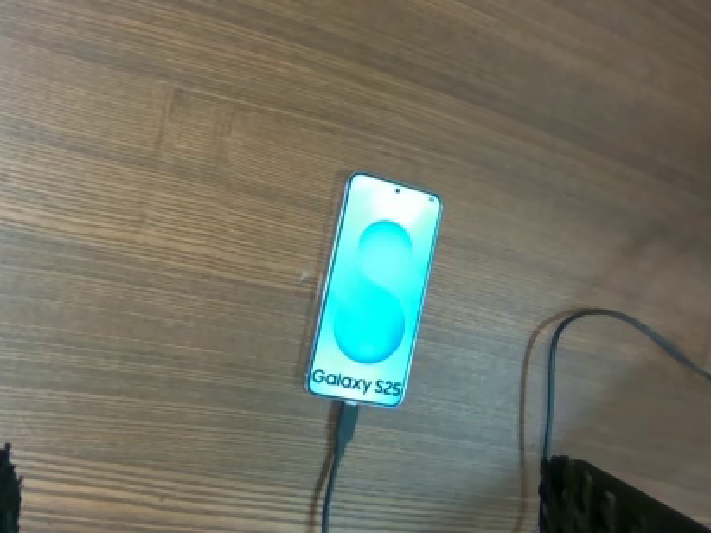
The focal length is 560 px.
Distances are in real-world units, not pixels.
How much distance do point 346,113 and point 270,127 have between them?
0.05 m

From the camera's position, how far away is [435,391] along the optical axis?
40.1cm

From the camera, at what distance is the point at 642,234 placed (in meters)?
0.48

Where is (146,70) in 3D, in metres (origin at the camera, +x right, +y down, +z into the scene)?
(-0.122, -0.115, 0.318)

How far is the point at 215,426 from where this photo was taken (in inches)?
13.20

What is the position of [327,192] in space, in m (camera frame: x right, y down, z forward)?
(-0.019, -0.047, 0.366)

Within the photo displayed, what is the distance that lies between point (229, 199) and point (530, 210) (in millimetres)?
227

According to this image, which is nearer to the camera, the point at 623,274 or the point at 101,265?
the point at 101,265

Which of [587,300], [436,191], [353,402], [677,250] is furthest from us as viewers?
[677,250]

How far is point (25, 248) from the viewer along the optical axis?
0.952 ft

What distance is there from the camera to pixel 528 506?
437mm

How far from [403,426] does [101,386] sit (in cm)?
20.2

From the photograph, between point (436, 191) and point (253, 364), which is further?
point (436, 191)

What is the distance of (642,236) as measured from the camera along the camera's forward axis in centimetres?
48.3

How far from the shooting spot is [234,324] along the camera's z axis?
13.40 inches

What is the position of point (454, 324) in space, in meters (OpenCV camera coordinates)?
(0.068, 0.041, 0.407)

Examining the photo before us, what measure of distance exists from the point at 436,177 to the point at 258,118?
0.13 metres

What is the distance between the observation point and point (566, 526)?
0.310ft

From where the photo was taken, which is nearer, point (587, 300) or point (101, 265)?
point (101, 265)

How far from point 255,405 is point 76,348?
11.3 centimetres

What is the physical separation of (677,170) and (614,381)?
18.4 centimetres

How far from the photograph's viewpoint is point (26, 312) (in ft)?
0.95

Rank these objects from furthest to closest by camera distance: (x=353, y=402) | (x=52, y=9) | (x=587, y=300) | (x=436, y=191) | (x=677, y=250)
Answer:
(x=677, y=250) → (x=587, y=300) → (x=436, y=191) → (x=353, y=402) → (x=52, y=9)
